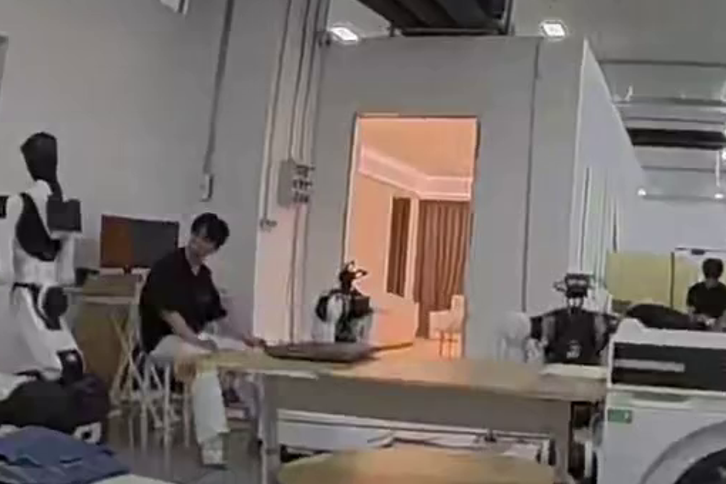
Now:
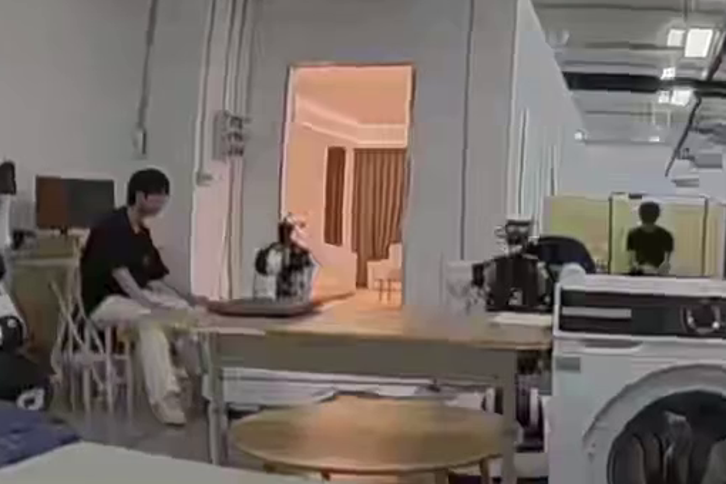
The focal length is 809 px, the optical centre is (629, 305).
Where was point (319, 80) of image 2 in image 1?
[384, 131]
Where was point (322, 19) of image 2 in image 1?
[388, 70]
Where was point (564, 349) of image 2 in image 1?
[616, 401]
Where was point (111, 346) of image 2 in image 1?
[169, 384]
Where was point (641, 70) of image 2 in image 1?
[705, 127]
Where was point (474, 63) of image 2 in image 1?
[539, 117]
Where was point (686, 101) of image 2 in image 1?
out of view
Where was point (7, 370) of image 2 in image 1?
[66, 403]
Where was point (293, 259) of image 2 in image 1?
[354, 306]
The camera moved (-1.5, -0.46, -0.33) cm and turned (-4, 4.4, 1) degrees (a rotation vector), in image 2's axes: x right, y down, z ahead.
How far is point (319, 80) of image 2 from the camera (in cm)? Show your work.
In image 1: (384, 131)
Lens distortion: too large to triangulate
Estimated depth ≈ 664.8 cm
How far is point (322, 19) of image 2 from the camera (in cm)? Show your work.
In image 1: (388, 70)
Lens distortion: too large to triangulate
Estimated depth ≈ 635.9 cm
